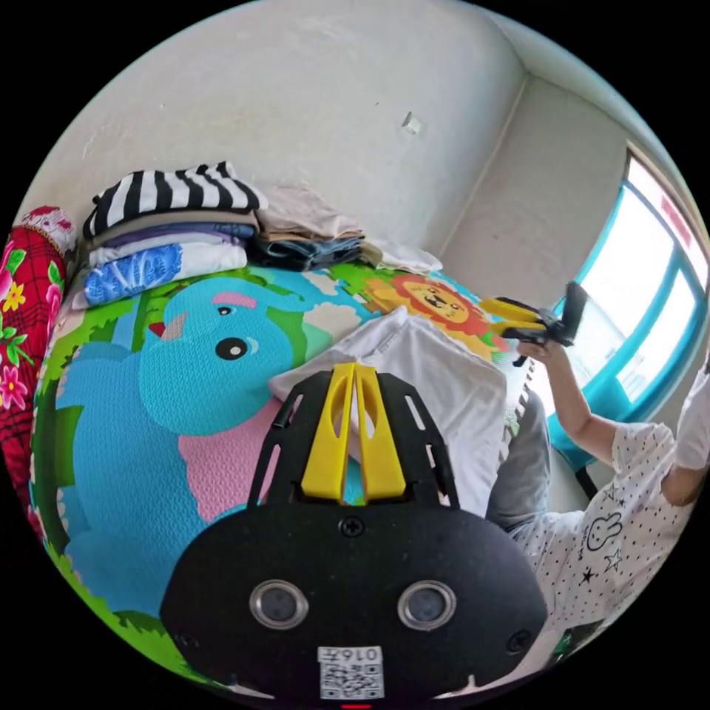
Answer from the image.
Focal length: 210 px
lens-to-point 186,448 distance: 18.0 cm
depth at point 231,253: 42.4 cm
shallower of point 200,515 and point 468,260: point 200,515
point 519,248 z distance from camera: 133.1 cm
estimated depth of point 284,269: 54.6 cm
